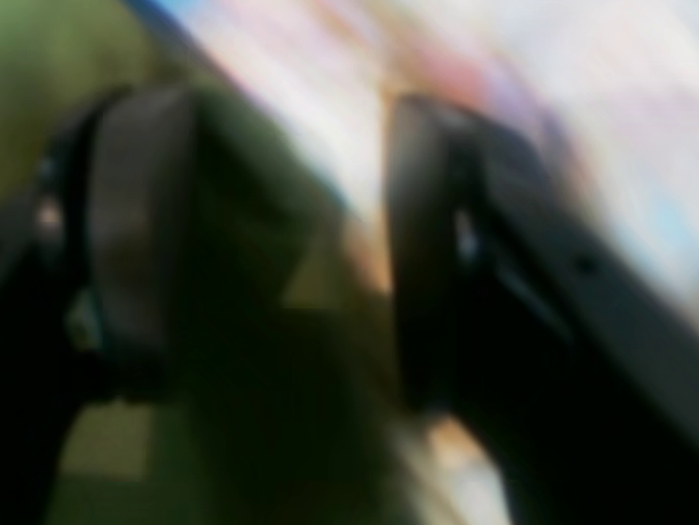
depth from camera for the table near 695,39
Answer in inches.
About 4.7 inches.
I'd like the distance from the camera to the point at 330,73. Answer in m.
About 0.125 meters.
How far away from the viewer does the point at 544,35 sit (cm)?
About 12.0 centimeters.
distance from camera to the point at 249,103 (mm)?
About 127 millimeters.
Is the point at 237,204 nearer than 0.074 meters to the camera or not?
No.
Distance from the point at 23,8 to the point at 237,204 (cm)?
About 4.9 centimeters.
